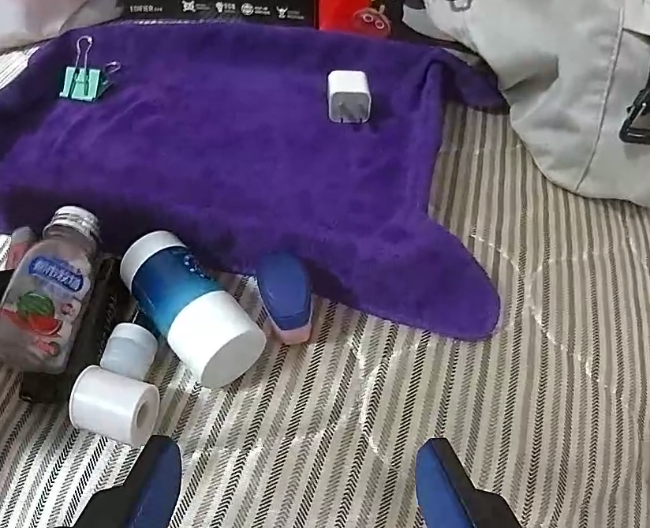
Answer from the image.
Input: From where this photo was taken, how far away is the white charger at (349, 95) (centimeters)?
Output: 30.8
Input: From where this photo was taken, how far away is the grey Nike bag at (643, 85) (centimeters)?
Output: 22.4
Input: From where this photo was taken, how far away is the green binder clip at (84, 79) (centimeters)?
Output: 33.9
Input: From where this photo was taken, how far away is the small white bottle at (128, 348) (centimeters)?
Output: 20.1
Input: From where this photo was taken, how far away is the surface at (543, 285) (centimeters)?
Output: 25.4
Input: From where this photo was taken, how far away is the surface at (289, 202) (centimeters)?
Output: 27.7
